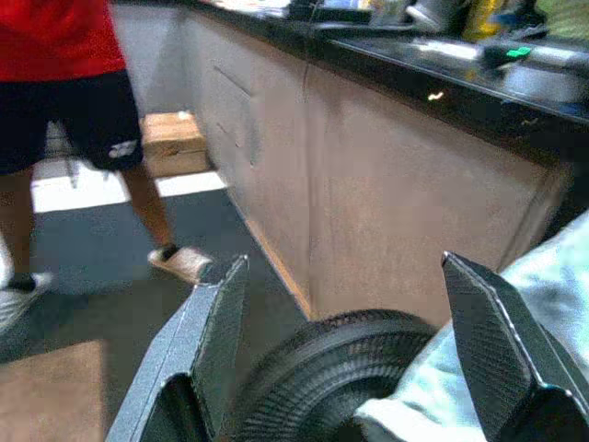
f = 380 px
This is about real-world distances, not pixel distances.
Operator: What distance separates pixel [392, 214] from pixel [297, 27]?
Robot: They're about 48.7 cm apart.
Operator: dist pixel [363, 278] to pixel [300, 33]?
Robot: They're about 57.8 cm apart.
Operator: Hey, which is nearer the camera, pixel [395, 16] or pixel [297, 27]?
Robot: Pixel [297, 27], it seems.
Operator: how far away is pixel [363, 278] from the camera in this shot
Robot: 86.4 cm, roughly.
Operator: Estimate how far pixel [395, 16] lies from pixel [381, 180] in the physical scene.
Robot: About 68.3 cm apart.
